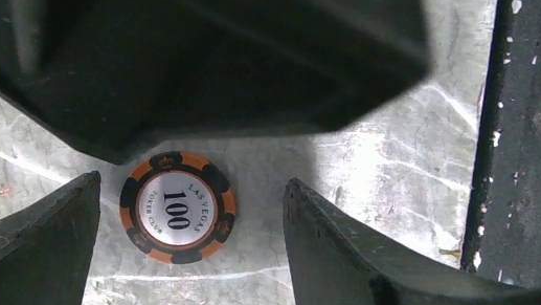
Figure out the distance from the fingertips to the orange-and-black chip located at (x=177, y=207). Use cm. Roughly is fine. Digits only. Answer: 1
